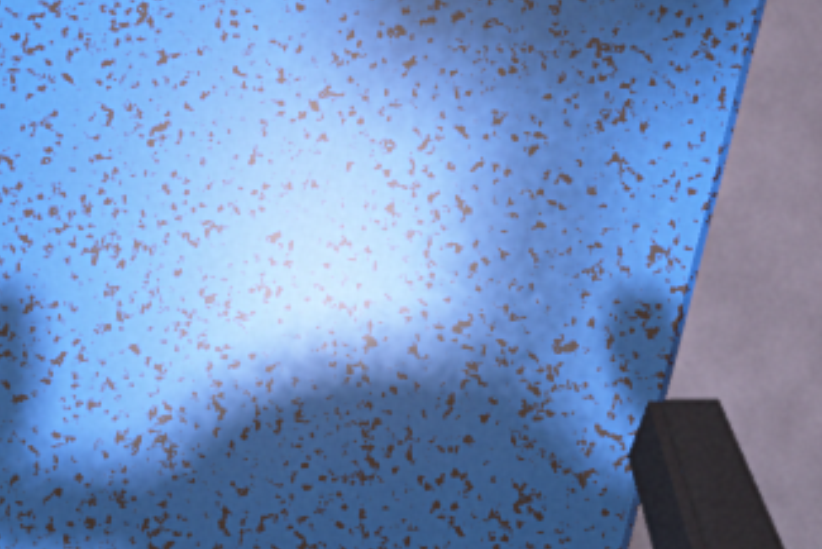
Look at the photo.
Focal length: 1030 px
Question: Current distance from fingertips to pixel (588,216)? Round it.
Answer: 0.09 m

